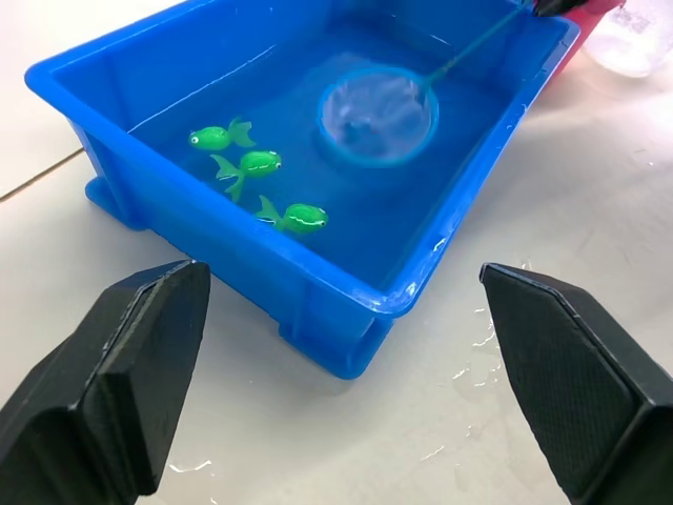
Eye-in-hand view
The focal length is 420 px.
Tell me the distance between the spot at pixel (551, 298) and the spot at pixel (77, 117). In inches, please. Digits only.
7.0
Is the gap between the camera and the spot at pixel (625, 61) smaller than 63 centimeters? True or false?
True.
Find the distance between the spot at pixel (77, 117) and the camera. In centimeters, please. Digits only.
16.3
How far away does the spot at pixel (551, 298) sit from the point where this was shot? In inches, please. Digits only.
2.8
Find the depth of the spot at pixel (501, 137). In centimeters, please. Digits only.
19.9
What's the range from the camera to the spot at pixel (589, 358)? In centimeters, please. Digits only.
6.2
